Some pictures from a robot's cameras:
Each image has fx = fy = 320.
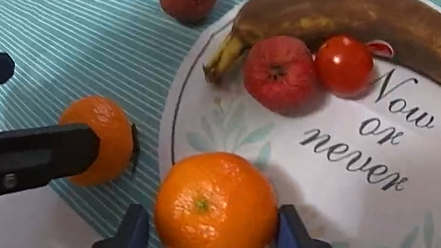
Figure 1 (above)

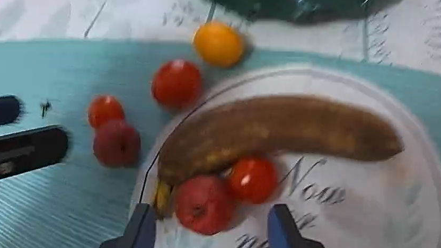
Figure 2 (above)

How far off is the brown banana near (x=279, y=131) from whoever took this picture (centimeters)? 17.1
